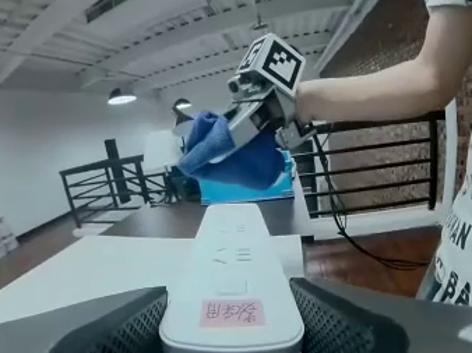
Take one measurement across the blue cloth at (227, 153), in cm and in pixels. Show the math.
True size ≈ 13.7 cm
Edges: (187, 140), (281, 171)
Apparent size = √((281 − 187)² + (171 − 140)²) = 99 px
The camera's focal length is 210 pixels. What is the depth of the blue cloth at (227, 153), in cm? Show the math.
Distance = focal length × true size ÷ apparent size = 210 × 13.7 ÷ 99 = 29.1 cm
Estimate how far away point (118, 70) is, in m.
3.704
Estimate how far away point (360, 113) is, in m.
0.256
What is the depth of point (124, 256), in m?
0.574
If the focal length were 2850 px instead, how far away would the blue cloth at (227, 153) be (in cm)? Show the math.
Distance = focal length × true size ÷ apparent size = 2850 × 13.7 ÷ 99 = 394.4 cm
